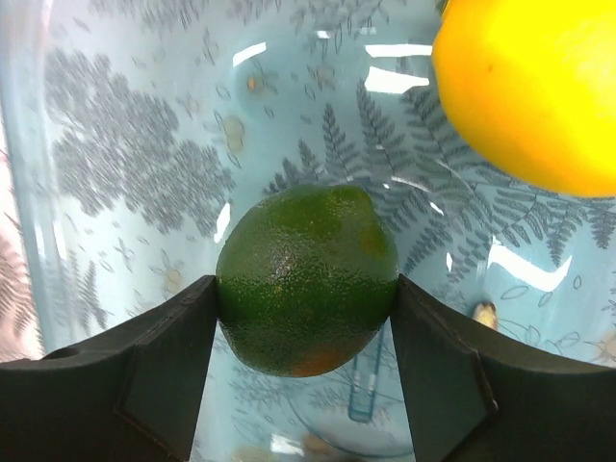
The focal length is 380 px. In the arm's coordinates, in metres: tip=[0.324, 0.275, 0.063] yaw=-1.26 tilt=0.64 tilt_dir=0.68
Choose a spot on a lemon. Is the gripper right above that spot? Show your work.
Lemon: pixel (525, 67)
Going straight down, the gripper lands at: (304, 283)
Gap right in the image ≈ 0.065 m
Gap up in the image ≈ 0.074 m
Image right, in the arm's axes = (cos(yaw), sin(yaw)) = (cos(-1.26), sin(-1.26)) = (0.306, -0.952)
Image up, in the arm's axes = (-sin(yaw), cos(yaw)) = (0.952, 0.306)
Move = gap right · image right + gap up · image up = 0.065 · (0.306, -0.952) + 0.074 · (0.952, 0.306) = (0.090, -0.039) m
Target = tip + move = (0.324, 0.275) + (0.090, -0.039) = (0.414, 0.236) m
Length of the move = √(0.090² + (-0.039)²) = 0.098 m
Lined up (within 0.02 m)? 0.098 ≥ 0.02, so no
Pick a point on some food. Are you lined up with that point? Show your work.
Food: pixel (306, 269)
Going straight down, the gripper lands at: (304, 283)
Gap right in the image ≈ 0.009 m
Gap up in the image ≈ 0.017 m
Image right, in the arm's axes = (cos(yaw), sin(yaw)) = (cos(-1.26), sin(-1.26)) = (0.306, -0.952)
Image up, in the arm's axes = (-sin(yaw), cos(yaw)) = (0.952, 0.306)
Move = gap right · image right + gap up · image up = 0.009 · (0.306, -0.952) + 0.017 · (0.952, 0.306) = (0.019, -0.003) m
Target = tip + move = (0.324, 0.275) + (0.019, -0.003) = (0.343, 0.272) m
Length of the move = √(0.019² + (-0.003)²) = 0.019 m
Lined up (within 0.02 m)? 0.019 < 0.02, so yes
